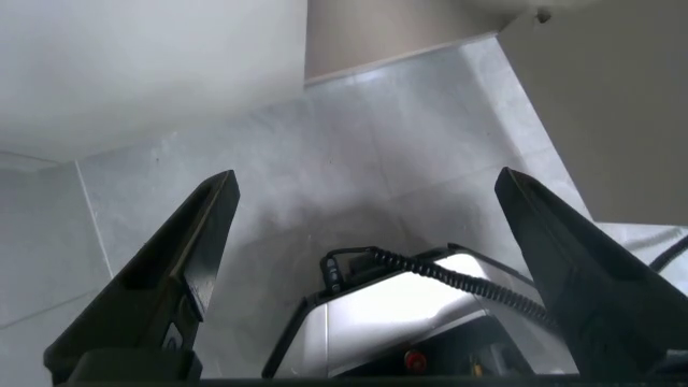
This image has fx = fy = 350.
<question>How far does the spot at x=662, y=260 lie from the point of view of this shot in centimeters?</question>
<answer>Approx. 77.1 centimeters</answer>
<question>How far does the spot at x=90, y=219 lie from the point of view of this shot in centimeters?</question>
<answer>Approx. 63.0 centimeters</answer>
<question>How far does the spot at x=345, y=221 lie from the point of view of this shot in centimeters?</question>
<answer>Approx. 69.4 centimeters</answer>
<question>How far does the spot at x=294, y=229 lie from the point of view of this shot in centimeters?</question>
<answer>Approx. 68.2 centimeters</answer>
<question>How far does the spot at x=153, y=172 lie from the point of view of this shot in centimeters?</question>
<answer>Approx. 64.8 centimeters</answer>
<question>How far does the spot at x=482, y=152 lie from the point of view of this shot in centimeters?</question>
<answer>Approx. 73.1 centimeters</answer>
